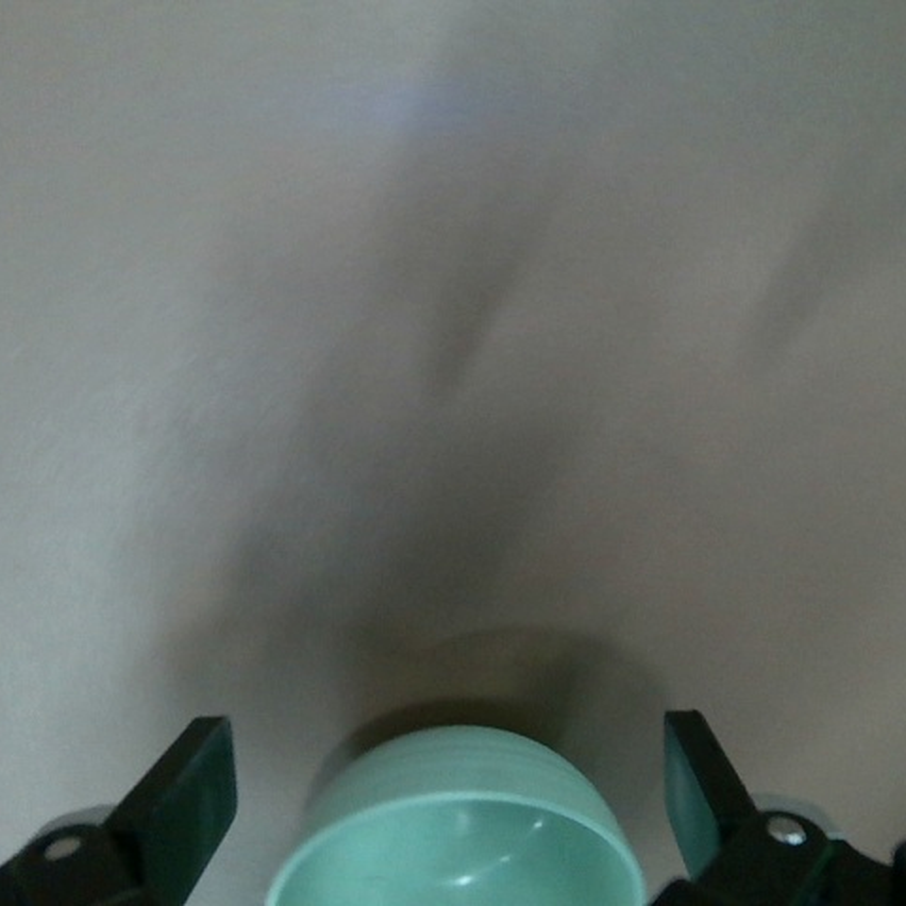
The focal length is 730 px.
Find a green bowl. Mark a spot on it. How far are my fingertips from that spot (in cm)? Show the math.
Where the fingertips would meet: at (452, 721), depth ≈ 16.4 cm
Green bowl: at (461, 816), depth ≈ 28.1 cm
Forward = object depth − fingertip depth = 28.1 − 16.4 = 11.7 cm
Right of the fingertips ≈ -0.5 cm
Down from the fingertips ≈ 8.0 cm
Distance = √(forward² + right² + down²) = √(11.7² + (-0.5)² + 8.0²) = 14.2 cm
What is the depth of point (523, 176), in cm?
20.1
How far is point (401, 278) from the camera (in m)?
0.210
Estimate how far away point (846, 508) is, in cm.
25.5
